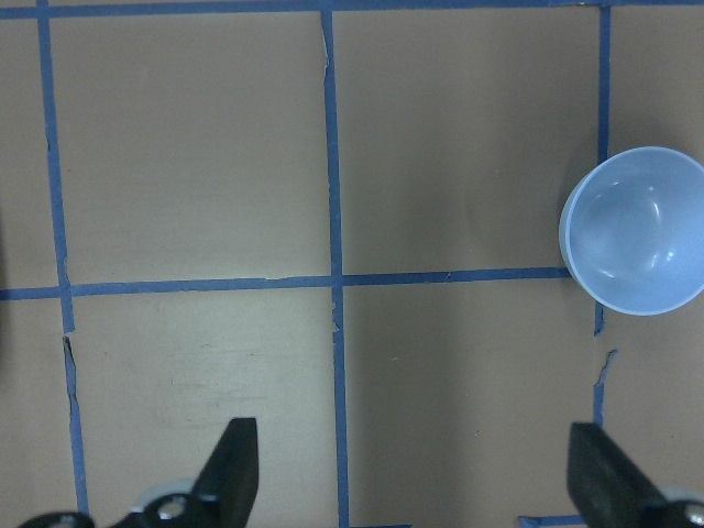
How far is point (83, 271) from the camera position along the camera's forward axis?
18.08 inches

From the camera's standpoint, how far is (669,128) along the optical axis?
46.1 cm

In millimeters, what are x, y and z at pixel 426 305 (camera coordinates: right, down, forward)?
(66, 36, 470)

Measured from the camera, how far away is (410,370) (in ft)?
1.56

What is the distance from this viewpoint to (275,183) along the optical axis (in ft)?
1.50

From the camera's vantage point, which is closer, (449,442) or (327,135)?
(327,135)

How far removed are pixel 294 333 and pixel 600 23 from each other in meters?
0.39

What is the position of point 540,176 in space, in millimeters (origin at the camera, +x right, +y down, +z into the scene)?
(168, -81, 462)

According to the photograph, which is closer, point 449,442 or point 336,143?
point 336,143

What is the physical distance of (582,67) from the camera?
1.486ft

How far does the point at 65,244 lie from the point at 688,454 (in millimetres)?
617

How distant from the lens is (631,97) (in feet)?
1.50

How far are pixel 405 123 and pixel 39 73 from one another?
0.32 meters

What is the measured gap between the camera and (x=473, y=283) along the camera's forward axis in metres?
0.47

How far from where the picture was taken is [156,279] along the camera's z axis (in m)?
0.46

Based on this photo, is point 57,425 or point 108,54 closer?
point 108,54

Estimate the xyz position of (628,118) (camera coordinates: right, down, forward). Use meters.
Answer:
(0.247, -0.133, 0.459)

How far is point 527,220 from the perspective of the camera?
466 millimetres

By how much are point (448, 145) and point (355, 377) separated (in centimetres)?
22.8

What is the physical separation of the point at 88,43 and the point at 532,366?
19.38 inches

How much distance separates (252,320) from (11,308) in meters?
0.22
